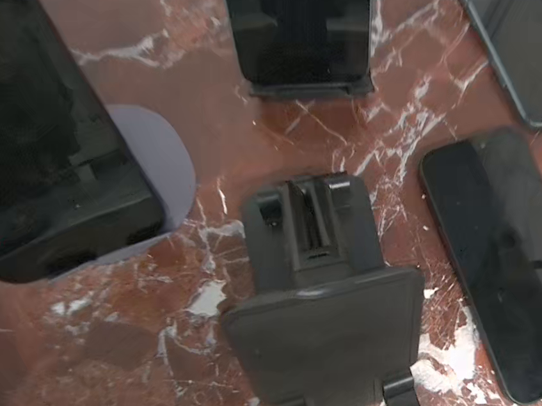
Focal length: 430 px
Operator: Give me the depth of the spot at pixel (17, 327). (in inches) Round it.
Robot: 10 inches or so.
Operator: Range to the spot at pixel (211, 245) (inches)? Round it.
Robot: Estimated at 10 inches.
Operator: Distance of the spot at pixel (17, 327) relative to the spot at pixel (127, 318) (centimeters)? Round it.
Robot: roughly 5 centimeters
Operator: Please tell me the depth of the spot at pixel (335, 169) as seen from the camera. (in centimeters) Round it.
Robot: It's 26 centimeters away.
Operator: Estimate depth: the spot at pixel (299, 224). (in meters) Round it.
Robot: Around 0.20 meters.
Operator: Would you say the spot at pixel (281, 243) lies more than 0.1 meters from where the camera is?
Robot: Yes
